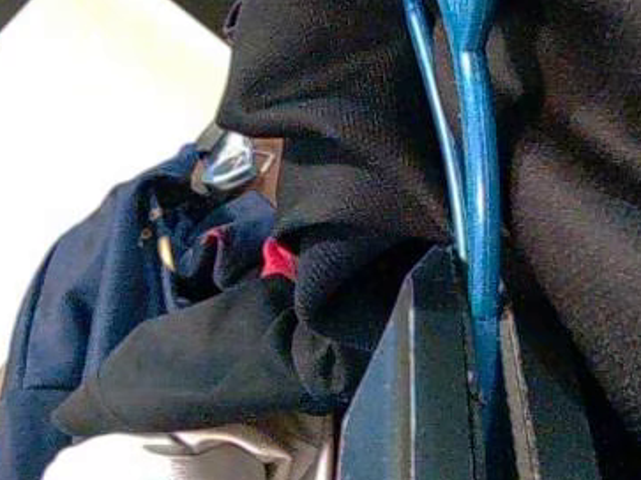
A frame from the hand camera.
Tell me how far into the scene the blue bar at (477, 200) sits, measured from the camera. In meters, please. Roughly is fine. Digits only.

0.08

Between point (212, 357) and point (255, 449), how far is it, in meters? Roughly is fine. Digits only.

0.04

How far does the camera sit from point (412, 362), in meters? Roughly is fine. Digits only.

0.08

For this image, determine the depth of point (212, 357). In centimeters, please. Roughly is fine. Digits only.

26

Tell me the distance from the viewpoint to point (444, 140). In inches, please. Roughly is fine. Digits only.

4

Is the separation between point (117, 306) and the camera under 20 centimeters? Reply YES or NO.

NO

